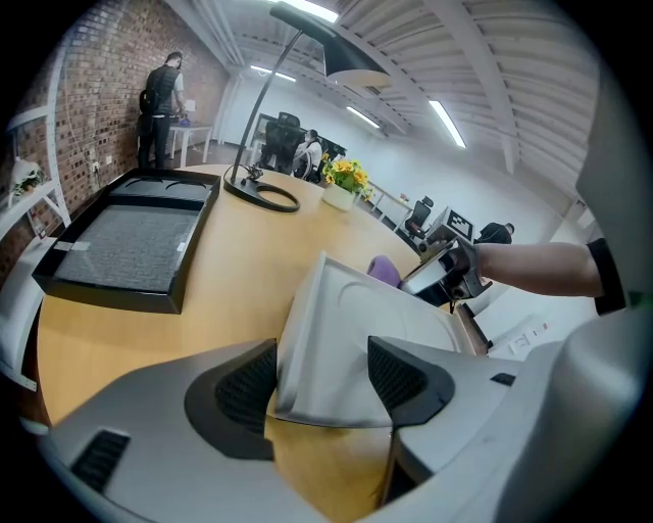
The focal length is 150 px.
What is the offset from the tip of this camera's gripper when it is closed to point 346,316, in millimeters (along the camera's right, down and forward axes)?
(10, -4, 20)

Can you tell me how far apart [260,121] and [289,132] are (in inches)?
139.23

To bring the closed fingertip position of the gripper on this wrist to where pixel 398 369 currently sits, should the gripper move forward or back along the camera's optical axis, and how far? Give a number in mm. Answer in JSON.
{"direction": "back", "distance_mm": 36}

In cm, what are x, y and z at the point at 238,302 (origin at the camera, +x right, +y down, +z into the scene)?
(-10.2, 5.1, 16.2)

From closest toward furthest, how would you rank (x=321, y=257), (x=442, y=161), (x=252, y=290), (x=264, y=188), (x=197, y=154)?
(x=321, y=257), (x=252, y=290), (x=264, y=188), (x=197, y=154), (x=442, y=161)

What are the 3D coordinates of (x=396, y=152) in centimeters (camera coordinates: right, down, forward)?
(212.9, -325.0, 390.6)

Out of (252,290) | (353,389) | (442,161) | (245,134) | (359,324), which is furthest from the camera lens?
(442,161)

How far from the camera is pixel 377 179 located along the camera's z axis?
450.3cm

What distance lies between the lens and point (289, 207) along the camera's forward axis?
0.38m

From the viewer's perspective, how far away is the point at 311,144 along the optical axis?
7.487 feet

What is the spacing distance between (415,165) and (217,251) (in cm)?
478.3

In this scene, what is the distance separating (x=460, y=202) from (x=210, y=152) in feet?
19.15

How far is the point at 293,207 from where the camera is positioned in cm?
38.9

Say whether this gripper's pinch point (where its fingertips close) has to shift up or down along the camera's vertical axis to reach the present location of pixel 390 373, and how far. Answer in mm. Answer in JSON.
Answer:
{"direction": "down", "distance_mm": 19}

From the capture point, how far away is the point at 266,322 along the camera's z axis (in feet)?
0.53

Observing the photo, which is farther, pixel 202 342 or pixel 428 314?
pixel 428 314

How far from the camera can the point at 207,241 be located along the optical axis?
0.663 feet

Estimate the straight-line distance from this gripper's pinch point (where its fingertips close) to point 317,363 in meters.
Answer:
0.03

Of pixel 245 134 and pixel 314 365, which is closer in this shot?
pixel 314 365

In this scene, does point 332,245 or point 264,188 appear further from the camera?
point 264,188

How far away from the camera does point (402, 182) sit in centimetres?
374.8

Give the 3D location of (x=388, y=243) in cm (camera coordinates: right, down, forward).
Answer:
(23.2, -6.0, 55.2)

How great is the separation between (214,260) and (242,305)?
0.08m

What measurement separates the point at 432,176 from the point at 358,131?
298.0 cm

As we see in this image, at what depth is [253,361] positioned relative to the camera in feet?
0.24

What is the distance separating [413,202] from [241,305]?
14.094 feet

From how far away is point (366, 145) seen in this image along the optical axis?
4.68 meters
